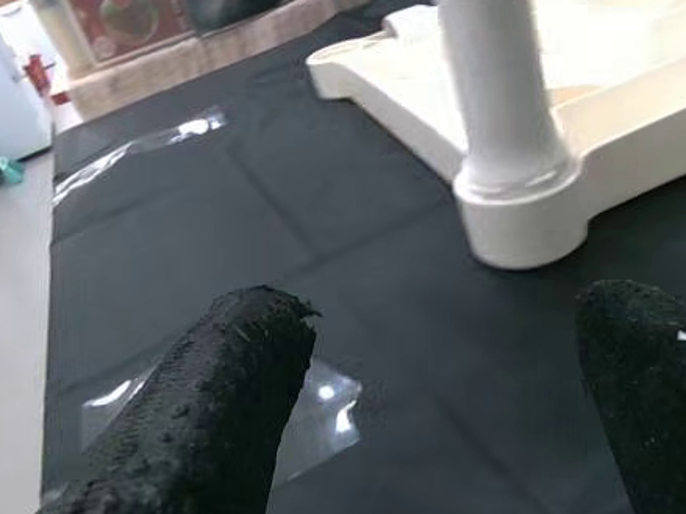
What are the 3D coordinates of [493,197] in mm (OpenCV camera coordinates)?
(63, -25, 264)

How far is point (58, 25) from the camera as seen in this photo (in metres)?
1.051

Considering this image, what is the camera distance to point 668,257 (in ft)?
0.820

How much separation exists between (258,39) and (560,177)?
94.0 centimetres

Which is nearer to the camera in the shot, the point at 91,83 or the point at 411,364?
the point at 411,364

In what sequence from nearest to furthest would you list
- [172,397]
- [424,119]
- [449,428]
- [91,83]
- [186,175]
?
1. [172,397]
2. [449,428]
3. [424,119]
4. [186,175]
5. [91,83]

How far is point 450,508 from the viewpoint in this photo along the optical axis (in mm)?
193

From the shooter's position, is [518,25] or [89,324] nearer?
[518,25]

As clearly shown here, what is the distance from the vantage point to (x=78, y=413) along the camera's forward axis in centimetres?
30.4

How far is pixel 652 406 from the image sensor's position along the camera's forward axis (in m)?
0.074

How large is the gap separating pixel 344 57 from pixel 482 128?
0.307 metres

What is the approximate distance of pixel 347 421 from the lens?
0.239m

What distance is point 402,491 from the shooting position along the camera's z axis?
205 millimetres

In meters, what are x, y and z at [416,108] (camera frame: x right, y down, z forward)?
(0.044, -0.088, 0.373)

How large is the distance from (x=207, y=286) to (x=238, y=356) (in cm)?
29.0

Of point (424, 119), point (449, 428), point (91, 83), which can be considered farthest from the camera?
point (91, 83)

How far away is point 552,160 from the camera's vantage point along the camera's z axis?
0.250m

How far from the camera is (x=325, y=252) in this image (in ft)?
1.143

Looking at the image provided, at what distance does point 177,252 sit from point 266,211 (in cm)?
6.1

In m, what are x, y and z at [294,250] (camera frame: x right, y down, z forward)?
(-0.027, -0.004, 0.361)

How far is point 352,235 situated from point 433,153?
7.0 cm

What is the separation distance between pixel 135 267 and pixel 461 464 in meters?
0.273

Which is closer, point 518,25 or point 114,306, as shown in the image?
point 518,25
